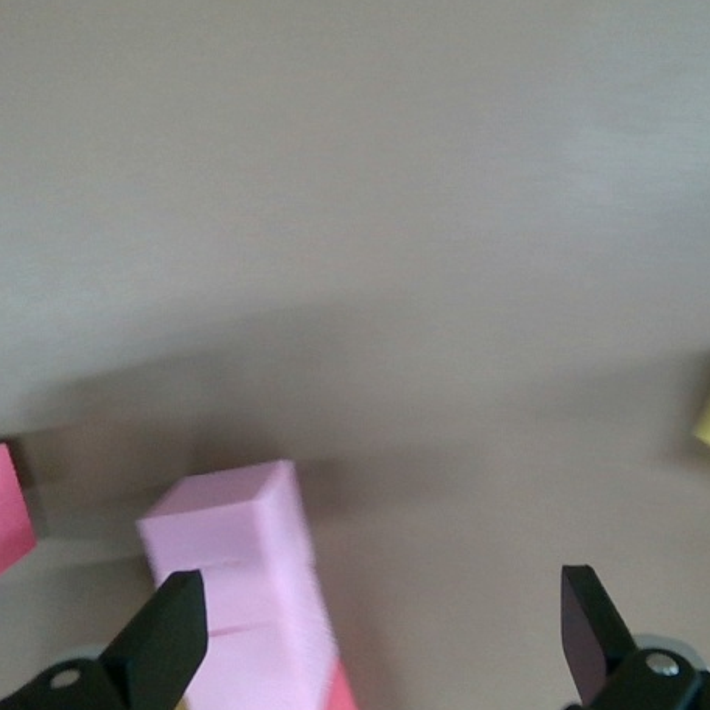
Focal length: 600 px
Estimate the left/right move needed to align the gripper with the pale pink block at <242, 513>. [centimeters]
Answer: left by 7 centimeters
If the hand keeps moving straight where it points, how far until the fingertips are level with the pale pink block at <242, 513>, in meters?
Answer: approximately 0.11 meters
